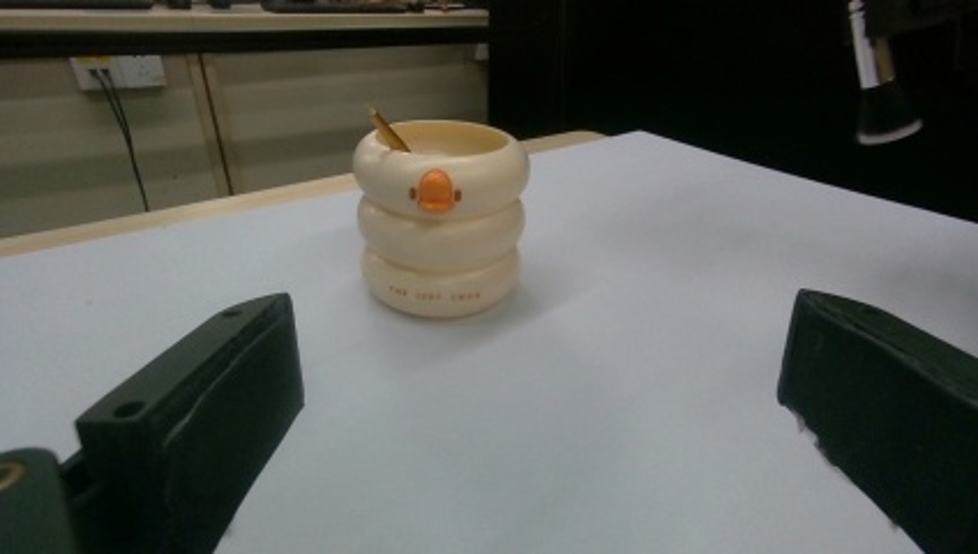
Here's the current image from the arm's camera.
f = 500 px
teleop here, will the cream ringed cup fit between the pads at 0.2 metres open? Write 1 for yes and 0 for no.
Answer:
1
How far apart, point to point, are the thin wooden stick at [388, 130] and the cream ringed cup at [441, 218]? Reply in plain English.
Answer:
From the thin wooden stick to the cream ringed cup it is 0.052 metres.
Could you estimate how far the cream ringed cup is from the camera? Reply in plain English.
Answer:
The photo places the cream ringed cup at a depth of 0.264 metres.
